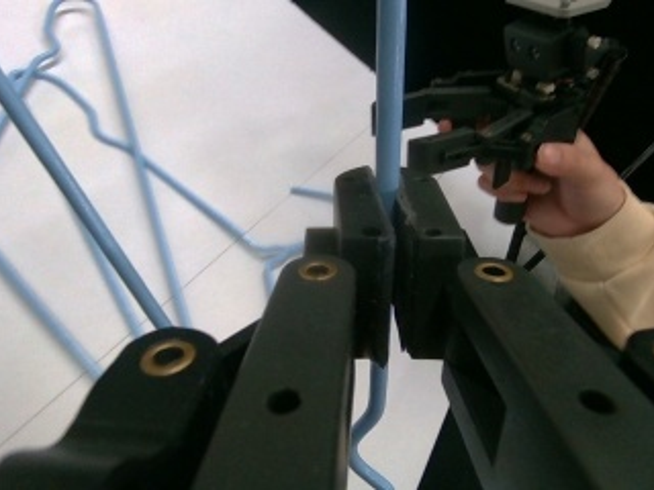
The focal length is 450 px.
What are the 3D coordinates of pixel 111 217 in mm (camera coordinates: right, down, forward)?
(-140, -18, 298)

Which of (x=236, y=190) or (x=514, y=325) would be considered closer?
(x=514, y=325)

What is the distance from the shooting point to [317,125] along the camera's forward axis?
0.43 metres

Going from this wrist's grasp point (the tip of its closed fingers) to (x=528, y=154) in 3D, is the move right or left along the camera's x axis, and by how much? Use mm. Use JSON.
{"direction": "right", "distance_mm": 107}

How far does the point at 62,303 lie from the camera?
0.26 metres

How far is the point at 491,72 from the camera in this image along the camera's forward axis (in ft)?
1.05

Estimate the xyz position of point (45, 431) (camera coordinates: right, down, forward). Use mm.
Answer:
(-138, 92, 224)

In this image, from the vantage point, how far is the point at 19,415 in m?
0.22

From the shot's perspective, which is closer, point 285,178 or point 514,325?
point 514,325

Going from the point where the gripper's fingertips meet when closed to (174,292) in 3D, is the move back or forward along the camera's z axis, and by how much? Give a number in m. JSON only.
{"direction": "forward", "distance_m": 0.181}

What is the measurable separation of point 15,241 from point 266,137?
0.20 m

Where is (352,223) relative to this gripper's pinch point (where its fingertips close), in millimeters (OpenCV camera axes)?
(-5, 0, -16)

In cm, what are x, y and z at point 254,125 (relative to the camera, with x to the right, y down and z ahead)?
(-6.4, -10.6, 39.8)

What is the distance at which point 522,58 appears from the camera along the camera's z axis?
277 mm

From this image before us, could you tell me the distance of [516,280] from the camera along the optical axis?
7.6 cm

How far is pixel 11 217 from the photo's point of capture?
0.891 feet

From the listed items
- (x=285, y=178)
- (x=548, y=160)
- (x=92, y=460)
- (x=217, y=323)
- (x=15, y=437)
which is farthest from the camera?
(x=285, y=178)

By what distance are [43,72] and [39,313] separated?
0.19 m

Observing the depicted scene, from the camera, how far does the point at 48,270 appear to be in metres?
0.26

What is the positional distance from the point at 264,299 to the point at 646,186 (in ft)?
3.79

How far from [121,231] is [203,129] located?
11.9 cm

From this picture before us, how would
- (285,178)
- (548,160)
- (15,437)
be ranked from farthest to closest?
(285,178)
(548,160)
(15,437)

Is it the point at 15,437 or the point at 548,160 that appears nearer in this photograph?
the point at 15,437

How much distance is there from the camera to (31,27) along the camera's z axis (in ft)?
1.15

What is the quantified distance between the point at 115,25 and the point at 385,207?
390mm

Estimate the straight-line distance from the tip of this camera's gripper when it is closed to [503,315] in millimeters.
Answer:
47

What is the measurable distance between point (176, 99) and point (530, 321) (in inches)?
14.65
